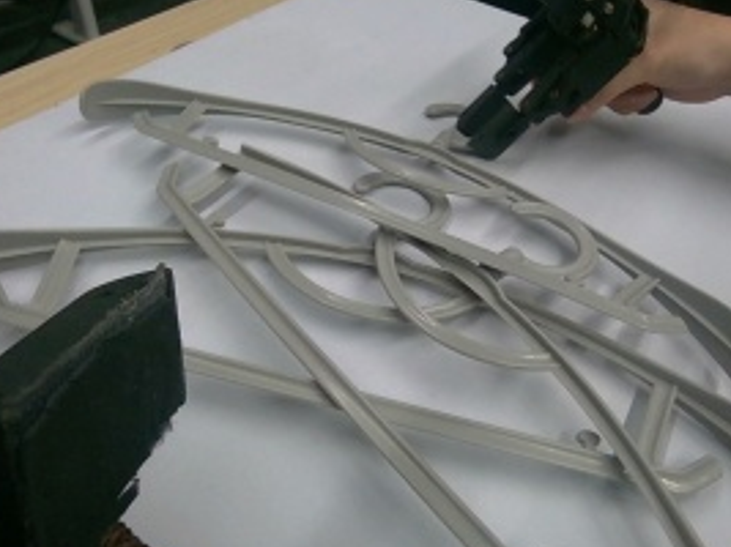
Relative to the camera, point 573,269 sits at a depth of 0.335 m.
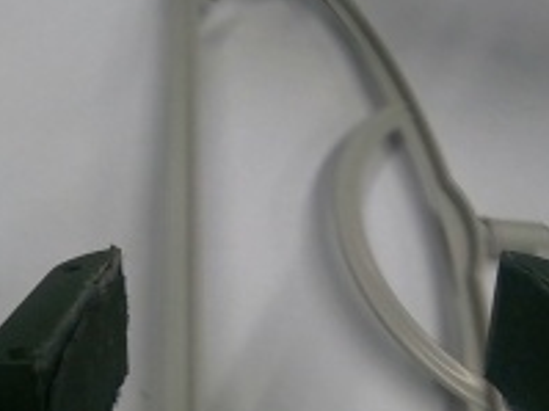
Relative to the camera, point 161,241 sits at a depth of 0.200 m.
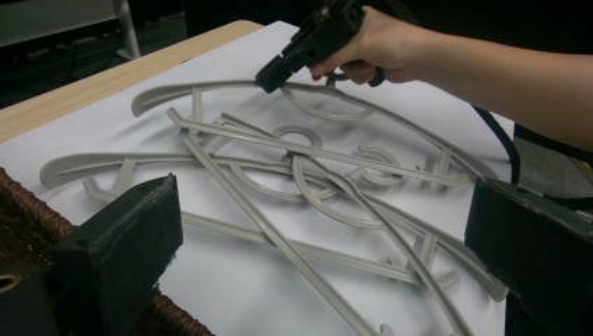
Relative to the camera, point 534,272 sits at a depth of 0.069 m.
